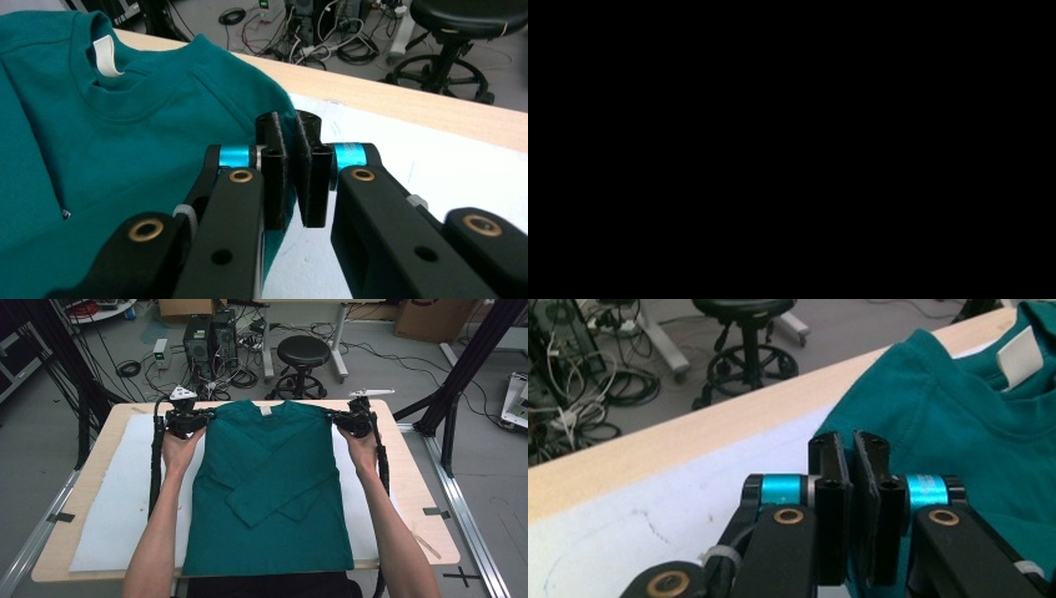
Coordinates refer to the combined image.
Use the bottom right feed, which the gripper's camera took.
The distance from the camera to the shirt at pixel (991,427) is 0.21 metres.
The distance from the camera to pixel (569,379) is 1.36 metres.
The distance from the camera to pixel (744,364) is 1.28 metres.
